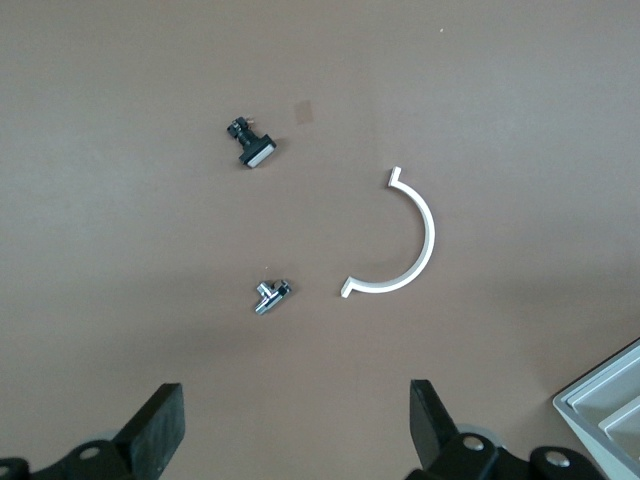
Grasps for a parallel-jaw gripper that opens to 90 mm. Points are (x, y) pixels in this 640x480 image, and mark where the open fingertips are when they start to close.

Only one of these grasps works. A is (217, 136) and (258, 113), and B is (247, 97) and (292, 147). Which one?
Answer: A

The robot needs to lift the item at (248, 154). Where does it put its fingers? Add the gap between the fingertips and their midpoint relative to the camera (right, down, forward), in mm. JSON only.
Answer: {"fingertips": [[228, 115], [272, 165]], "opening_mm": 90, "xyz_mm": [-100, -143, 534]}

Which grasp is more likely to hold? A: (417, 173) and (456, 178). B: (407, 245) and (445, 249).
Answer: B

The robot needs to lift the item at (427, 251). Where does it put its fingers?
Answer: [[413, 250], [434, 259]]

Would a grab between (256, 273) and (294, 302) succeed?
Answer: Yes

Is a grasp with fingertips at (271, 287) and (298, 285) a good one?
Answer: No

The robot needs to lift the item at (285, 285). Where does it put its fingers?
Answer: [[255, 278], [281, 306]]

